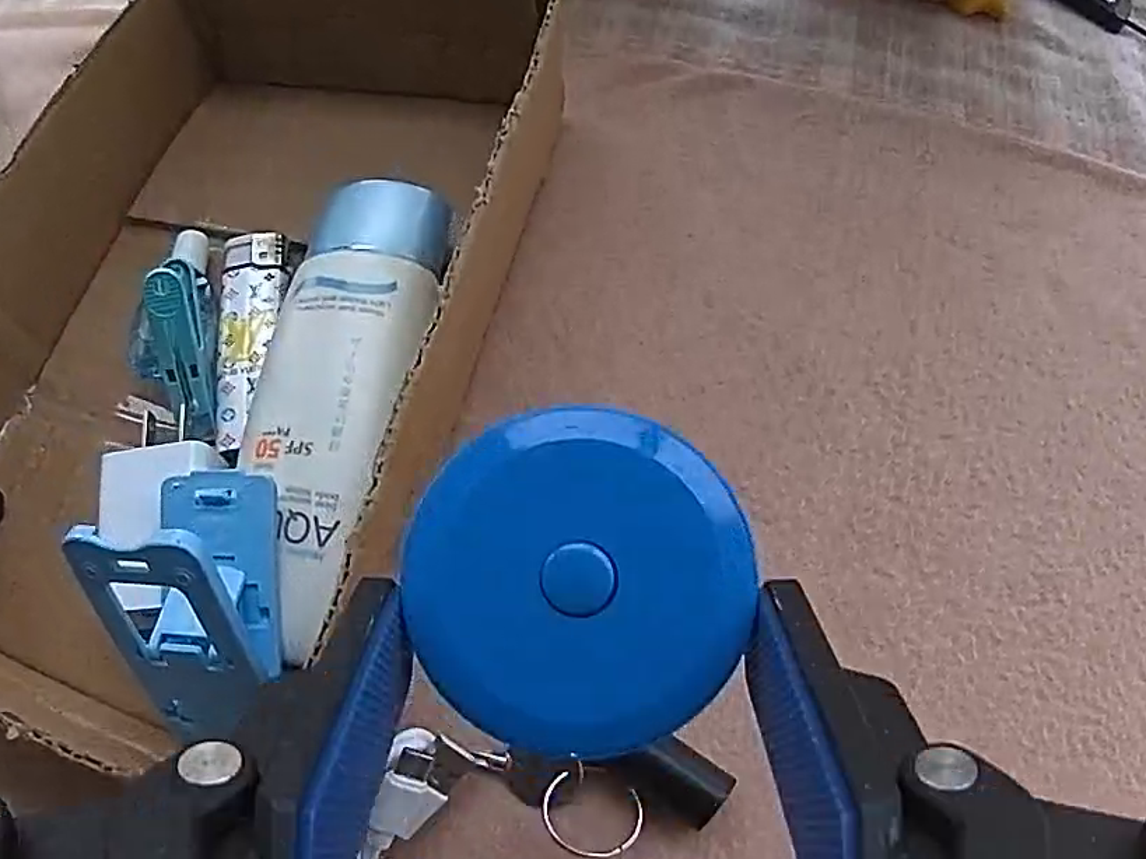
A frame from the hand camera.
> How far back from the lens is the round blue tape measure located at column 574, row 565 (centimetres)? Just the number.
11.4
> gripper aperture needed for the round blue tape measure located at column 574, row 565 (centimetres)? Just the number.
4.9
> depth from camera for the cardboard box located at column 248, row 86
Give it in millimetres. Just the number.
334
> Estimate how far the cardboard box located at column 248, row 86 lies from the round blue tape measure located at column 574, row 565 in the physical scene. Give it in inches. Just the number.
11.8
